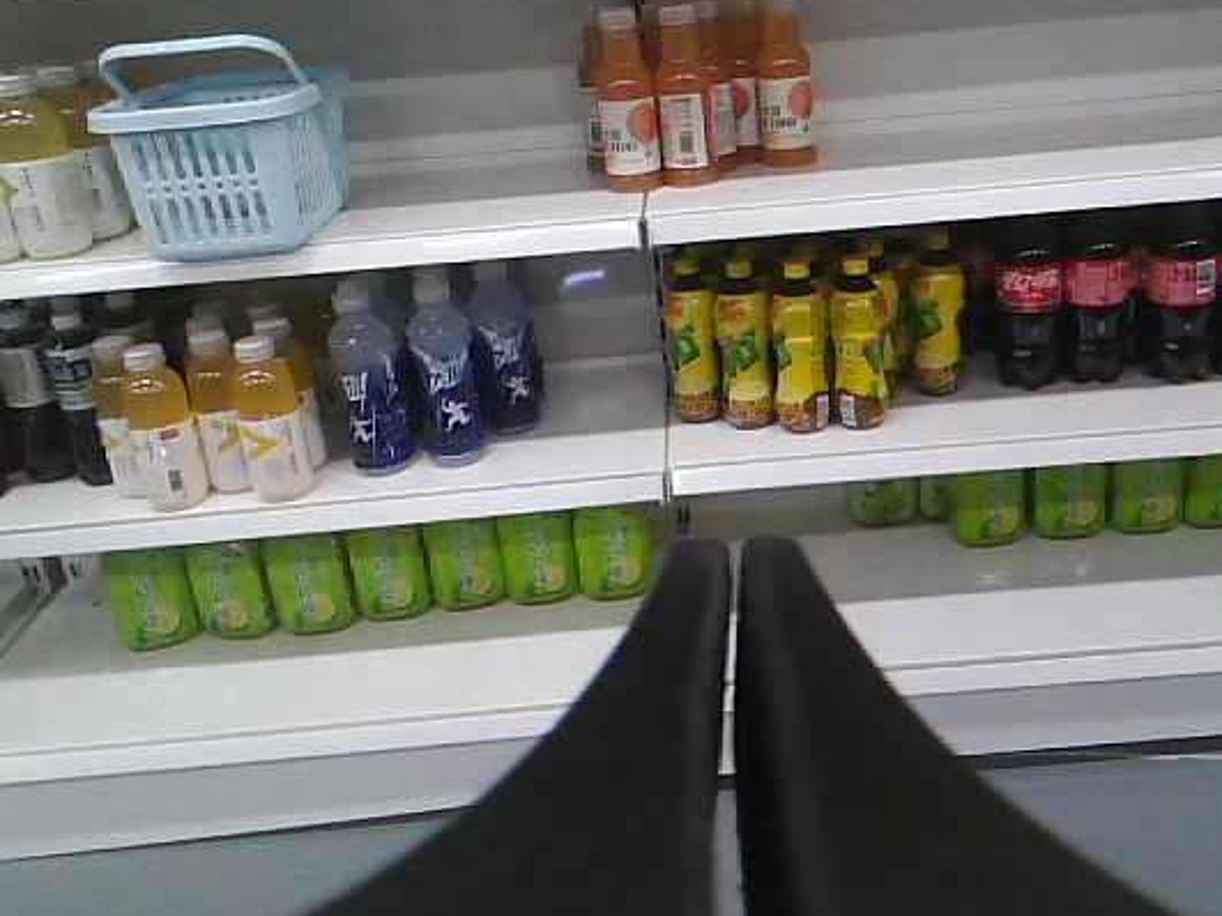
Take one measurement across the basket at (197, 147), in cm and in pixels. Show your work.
Physical size ≈ 24.1 cm
Opposite edges: (114, 149), (344, 144)
Size in pixels = sqrt((344 - 114)^2 + (149 - 144)^2) = 230 px
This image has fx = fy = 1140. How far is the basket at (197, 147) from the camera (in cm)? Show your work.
Depth = focal length * physical size / size in pixels = 1140 * 24.1 / 230 = 119.5 cm
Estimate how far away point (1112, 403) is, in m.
1.215
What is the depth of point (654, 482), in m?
1.155
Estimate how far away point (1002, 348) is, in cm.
124.6
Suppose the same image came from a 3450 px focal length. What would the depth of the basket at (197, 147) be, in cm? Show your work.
Depth = focal length * physical size / size in pixels = 3450 * 24.1 / 230 = 361.5 cm
